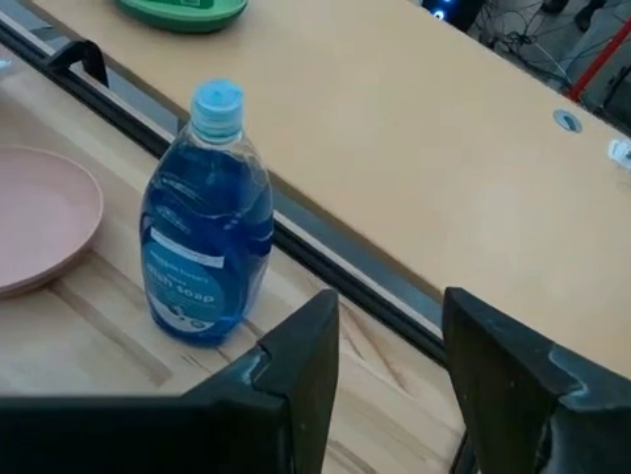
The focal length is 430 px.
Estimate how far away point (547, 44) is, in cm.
303.0
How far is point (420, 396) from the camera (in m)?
0.471
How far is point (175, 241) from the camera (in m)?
0.304
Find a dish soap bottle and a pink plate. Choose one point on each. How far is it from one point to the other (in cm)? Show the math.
Dish soap bottle: pixel (205, 212), depth ≈ 28.2 cm
Pink plate: pixel (19, 198), depth ≈ 46.3 cm
Difference in the image plane ≈ 27.2 cm
Depth difference = 46.3 - 28.2 = 18.1 cm
Distance = √(difference in the image plane² + depth difference²) = √(27.2² + 18.1²) = 32.7 cm
